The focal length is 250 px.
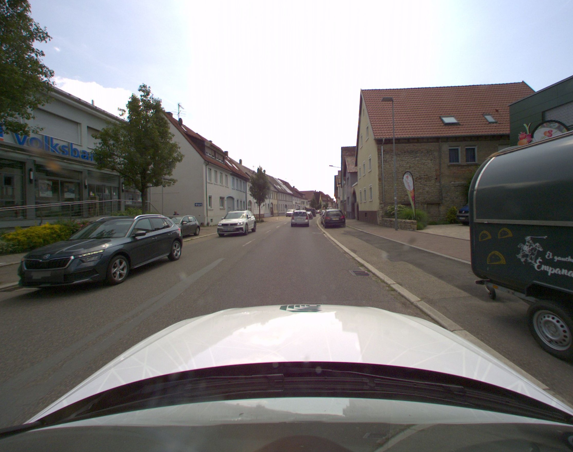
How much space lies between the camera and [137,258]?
6.54 metres

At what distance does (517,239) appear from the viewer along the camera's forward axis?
2.78 metres

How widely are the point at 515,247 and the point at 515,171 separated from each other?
2.92 ft

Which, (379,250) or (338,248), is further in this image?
(338,248)

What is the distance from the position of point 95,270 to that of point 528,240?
7.45m

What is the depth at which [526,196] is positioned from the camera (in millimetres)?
2613

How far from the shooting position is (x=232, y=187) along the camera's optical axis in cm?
3415

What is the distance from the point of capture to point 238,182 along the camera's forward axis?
1459 inches

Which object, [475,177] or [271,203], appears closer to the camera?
[475,177]

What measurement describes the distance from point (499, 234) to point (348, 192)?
3469 centimetres

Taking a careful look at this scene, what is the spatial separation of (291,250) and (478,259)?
22.2 feet

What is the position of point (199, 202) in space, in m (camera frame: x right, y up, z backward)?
(-8.75, 2.44, -25.63)

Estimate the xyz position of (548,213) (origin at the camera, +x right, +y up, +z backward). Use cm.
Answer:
(267, 12, -243)

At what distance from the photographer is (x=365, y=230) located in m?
16.1

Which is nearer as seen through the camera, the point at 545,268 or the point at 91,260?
the point at 545,268

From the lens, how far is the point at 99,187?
65.0 feet

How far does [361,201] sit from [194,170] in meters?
17.7

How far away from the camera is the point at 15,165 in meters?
12.6

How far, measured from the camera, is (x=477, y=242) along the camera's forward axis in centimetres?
344

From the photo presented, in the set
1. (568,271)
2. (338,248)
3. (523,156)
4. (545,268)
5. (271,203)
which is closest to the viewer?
(568,271)

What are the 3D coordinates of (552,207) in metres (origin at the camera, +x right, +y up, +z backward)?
(2.63, 0.18, -2.35)

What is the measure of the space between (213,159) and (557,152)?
97.4ft

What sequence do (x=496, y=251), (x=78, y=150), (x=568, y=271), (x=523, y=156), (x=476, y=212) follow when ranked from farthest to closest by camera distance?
(x=78, y=150) > (x=476, y=212) > (x=496, y=251) > (x=523, y=156) > (x=568, y=271)
